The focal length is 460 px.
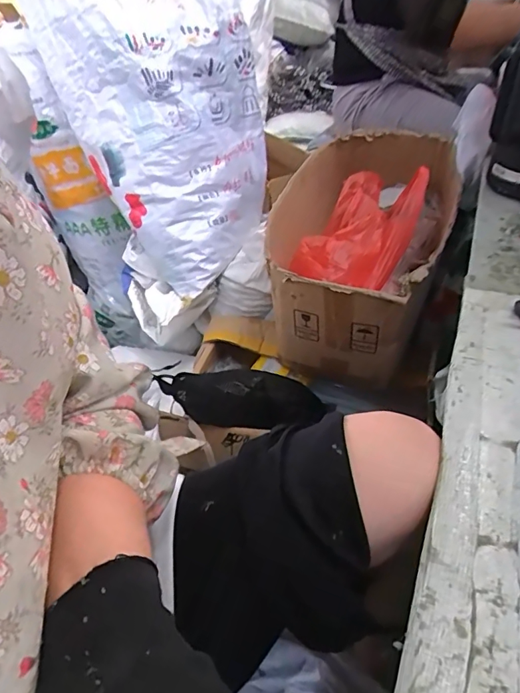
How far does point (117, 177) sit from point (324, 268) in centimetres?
47.6

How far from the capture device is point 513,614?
0.24m

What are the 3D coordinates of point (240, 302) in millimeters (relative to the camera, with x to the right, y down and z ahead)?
(-42, -94, 973)

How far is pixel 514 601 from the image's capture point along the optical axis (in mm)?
249

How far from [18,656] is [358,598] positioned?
0.21 metres

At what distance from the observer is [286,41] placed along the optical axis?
244.2cm

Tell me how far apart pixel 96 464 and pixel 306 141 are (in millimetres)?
2007

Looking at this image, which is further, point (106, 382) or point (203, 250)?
point (203, 250)

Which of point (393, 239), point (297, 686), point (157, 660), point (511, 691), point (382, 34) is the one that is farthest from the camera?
point (382, 34)

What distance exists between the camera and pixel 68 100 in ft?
2.88

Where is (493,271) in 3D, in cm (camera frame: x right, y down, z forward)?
(24.6, -7.9, 48.5)

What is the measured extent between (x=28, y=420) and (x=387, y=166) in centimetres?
91.3

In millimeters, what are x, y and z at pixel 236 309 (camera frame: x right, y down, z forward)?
(-51, -80, 990)

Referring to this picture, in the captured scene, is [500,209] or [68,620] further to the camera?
[500,209]

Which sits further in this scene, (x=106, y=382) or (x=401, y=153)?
(x=401, y=153)

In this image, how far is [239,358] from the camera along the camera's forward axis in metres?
0.94

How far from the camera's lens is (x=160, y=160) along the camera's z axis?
2.881 feet

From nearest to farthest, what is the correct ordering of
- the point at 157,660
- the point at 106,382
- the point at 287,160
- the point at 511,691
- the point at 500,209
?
the point at 157,660
the point at 511,691
the point at 106,382
the point at 500,209
the point at 287,160

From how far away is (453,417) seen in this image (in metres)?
0.34

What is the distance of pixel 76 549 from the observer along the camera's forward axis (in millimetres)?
219

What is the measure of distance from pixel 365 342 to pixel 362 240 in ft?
0.57

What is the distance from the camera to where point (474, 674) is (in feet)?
0.74

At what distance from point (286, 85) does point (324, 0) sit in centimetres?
47.4
